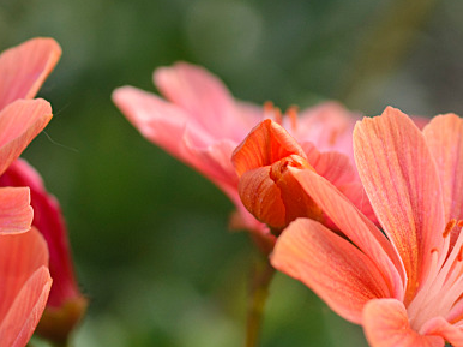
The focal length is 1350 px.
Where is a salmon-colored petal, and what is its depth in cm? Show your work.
Position in the image: (402, 187)
Opposite edges: (384, 111), (419, 286)
Size in pixels = √((419 − 384)² + (286 − 111)²) = 178 px
Actual size ≈ 1.4 cm
Distance from the camera = focal length × actual size / size in pixels = 1350 × 1.4 / 178 = 10.6 cm
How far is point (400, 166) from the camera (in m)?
0.108
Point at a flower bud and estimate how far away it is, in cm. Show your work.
Position in the image: (59, 253)
Opposite edges: (22, 157), (66, 337)
Size in pixels = √((66 − 22)² + (337 − 157)²) = 185 px
Actual size ≈ 1.7 cm
Distance from the camera = focal length × actual size / size in pixels = 1350 × 1.7 / 185 = 12.4 cm
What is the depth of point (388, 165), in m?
0.107
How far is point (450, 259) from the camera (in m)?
0.110
